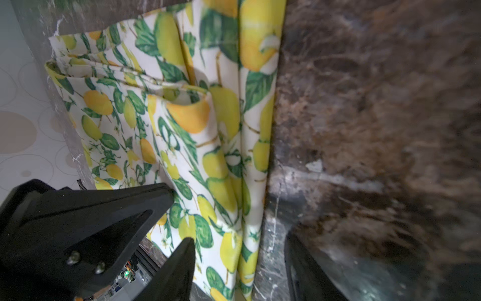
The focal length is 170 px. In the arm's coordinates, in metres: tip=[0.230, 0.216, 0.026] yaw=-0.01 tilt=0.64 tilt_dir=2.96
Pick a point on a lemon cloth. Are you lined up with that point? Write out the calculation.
Lemon cloth: at (164, 82)
Spot straight below the gripper: (249, 235)
Offset right in the picture ≈ -0.054 m
Offset up in the picture ≈ 0.080 m
Picture right, in the arm's axes = (cos(yaw), sin(yaw)) = (cos(-0.01), sin(-0.01)) = (1.000, -0.010)
Picture up, in the arm's axes = (-sin(yaw), cos(yaw)) = (0.010, 1.000)
Move = offset right · picture right + offset up · picture up = -0.054 · (1.000, -0.010) + 0.080 · (0.010, 1.000) = (-0.053, 0.081) m
Target = tip + move = (0.230, 0.216) + (-0.053, 0.081) = (0.177, 0.297) m
Length of the move = √((-0.053)² + 0.081²) = 0.097 m
Lined up (within 0.02 m)? 0.097 ≥ 0.02, so no
